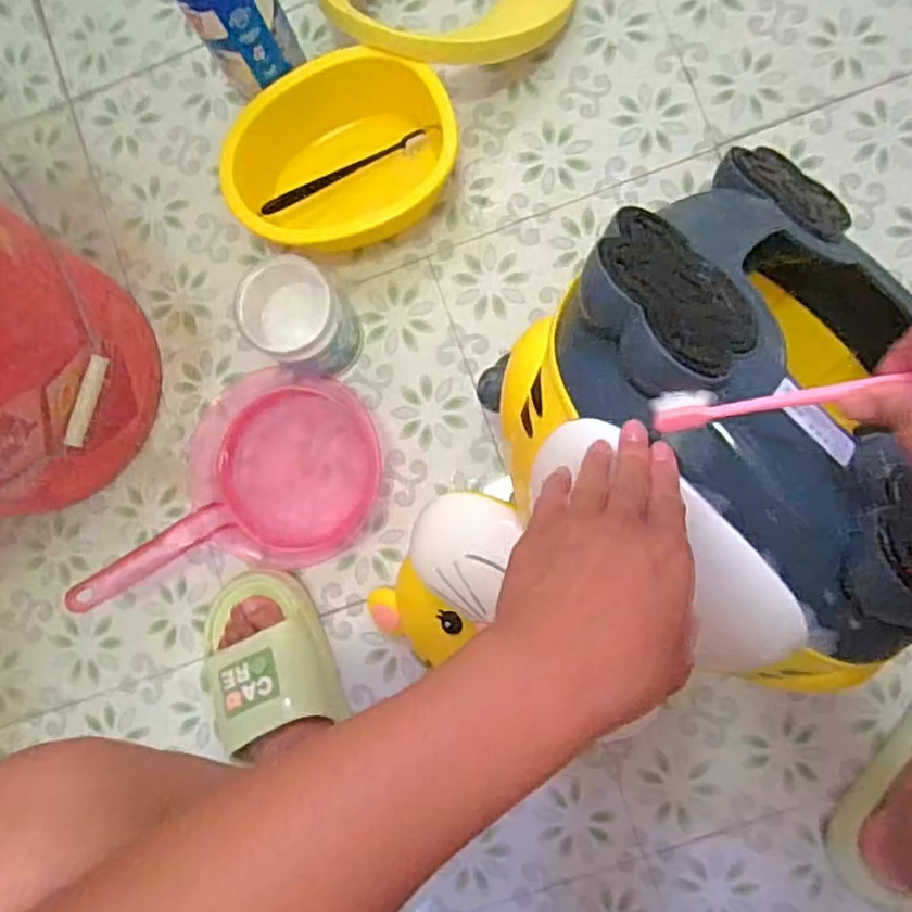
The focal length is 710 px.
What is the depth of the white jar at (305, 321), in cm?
63.7
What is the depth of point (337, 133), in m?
0.611
